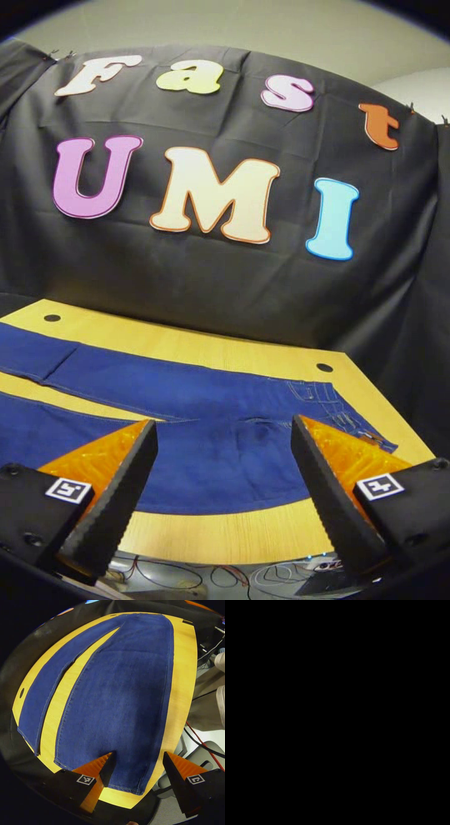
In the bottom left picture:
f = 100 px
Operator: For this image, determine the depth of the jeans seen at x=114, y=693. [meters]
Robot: about 0.155 m
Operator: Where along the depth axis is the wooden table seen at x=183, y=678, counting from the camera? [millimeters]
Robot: about 128 mm
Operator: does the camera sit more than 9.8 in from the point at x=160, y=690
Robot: no
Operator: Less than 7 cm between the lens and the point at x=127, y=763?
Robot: no
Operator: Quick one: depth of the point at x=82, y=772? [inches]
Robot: about 3.3 in
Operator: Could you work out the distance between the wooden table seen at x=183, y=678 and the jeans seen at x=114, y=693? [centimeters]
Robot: about 12.0 cm
